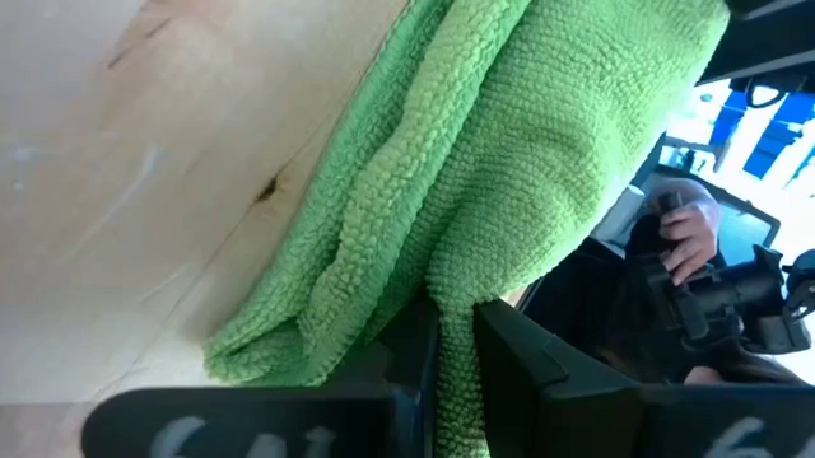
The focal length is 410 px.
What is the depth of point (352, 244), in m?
0.087
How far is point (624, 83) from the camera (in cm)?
9.7
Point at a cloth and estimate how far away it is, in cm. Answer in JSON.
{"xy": [484, 166], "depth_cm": 9.8}
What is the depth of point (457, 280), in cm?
9.5
